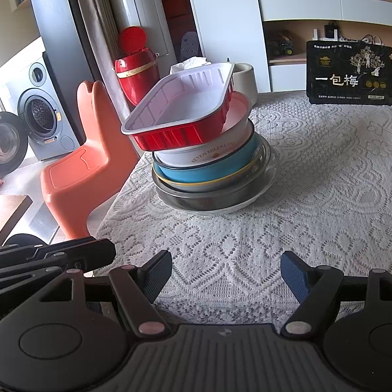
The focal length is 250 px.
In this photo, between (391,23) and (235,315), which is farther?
(391,23)

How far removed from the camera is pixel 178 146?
0.255m

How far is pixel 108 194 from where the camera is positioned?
2.672ft

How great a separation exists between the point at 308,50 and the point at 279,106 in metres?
0.167

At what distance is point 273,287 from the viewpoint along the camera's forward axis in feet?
0.812

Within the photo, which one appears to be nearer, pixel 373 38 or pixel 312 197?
pixel 312 197

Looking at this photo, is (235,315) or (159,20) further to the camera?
(159,20)

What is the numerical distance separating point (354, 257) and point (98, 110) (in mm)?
744

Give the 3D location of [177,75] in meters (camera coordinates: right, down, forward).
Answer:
(-0.032, -0.185, 0.351)

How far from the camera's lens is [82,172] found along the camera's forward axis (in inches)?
32.02

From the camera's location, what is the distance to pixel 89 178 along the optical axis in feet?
2.483

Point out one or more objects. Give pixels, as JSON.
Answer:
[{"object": "tray", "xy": [182, 117]}]

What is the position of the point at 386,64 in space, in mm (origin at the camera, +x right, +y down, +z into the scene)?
(464, -336, 420)

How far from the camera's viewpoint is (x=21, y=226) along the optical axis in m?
1.296

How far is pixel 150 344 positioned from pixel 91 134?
101.4 centimetres

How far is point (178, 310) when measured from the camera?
25.8 centimetres

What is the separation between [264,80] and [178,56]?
727 mm

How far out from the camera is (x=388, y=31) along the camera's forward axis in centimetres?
126.1
